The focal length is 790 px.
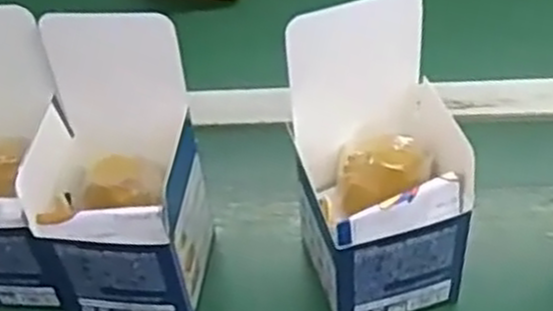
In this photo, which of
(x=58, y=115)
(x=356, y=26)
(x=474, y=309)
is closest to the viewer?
(x=356, y=26)

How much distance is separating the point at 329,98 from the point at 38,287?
227 millimetres

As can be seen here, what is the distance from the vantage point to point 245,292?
54.7 cm

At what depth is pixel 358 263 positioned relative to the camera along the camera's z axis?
450mm

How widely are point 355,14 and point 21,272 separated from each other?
0.851 ft

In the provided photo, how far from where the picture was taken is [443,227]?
17.78 inches

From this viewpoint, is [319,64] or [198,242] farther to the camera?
[198,242]

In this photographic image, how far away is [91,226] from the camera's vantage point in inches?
18.05

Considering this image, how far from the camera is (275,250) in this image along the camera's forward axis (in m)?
0.55

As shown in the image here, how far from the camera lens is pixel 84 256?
18.42 inches

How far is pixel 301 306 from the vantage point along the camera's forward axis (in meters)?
0.55

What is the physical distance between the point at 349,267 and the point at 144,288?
0.12 m

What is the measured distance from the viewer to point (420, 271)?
47.6 centimetres

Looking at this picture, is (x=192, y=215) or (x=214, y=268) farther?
(x=214, y=268)

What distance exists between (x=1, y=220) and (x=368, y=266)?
0.708 ft

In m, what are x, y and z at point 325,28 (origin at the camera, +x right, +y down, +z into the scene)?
(0.027, -0.070, 0.435)

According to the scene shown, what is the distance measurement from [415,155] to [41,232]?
0.734 feet

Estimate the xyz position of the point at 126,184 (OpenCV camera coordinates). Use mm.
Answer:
(-90, 17, 474)

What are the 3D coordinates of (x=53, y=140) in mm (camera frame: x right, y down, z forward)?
(-137, -9, 484)

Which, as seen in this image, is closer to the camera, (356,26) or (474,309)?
(356,26)

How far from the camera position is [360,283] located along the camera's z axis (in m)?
0.46

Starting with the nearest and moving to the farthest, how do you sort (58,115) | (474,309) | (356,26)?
(356,26), (58,115), (474,309)

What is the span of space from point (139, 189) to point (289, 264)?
5.10 inches
